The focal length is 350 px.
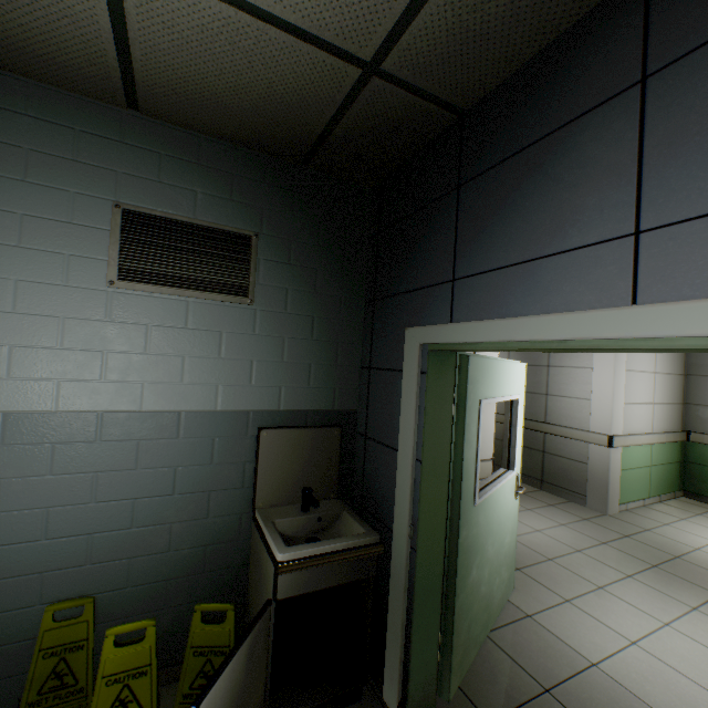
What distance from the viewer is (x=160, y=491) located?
2076 millimetres

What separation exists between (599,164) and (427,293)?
0.95 metres

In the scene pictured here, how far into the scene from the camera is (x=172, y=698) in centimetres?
200

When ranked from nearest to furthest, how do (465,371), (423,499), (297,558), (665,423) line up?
1. (297,558)
2. (423,499)
3. (465,371)
4. (665,423)

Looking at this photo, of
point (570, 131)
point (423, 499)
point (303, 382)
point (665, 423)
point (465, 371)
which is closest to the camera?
point (570, 131)

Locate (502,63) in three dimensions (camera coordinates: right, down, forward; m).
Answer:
(0.64, -1.25, 1.53)

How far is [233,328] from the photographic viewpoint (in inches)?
88.7

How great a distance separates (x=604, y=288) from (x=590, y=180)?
1.29 ft

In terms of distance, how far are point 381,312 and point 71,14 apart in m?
1.99

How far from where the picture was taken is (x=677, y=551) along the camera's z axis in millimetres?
4133

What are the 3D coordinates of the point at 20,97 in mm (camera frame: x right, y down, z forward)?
(-1676, -1287, 1778)

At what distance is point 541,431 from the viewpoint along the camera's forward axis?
6.04m

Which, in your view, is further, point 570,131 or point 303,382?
point 303,382

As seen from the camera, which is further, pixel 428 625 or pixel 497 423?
pixel 497 423

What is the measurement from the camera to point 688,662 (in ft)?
8.22

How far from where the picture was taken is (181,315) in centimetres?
212

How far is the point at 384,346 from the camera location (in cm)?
238

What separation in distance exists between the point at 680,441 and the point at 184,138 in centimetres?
829

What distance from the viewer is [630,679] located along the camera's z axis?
7.63 ft

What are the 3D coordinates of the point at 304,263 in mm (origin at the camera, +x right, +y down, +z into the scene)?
(-342, -626, 2459)

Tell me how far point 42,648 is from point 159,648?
579mm

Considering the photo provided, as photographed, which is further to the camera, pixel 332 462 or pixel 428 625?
pixel 332 462

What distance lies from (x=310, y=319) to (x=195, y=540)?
1.57m
